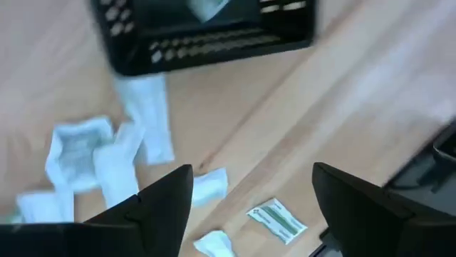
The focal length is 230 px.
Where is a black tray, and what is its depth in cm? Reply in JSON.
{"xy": [159, 40], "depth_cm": 14.6}
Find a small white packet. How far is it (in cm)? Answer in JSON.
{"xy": [209, 183], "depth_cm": 21.1}
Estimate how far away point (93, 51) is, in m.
0.142
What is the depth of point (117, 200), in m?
0.187
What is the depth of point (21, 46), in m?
0.130
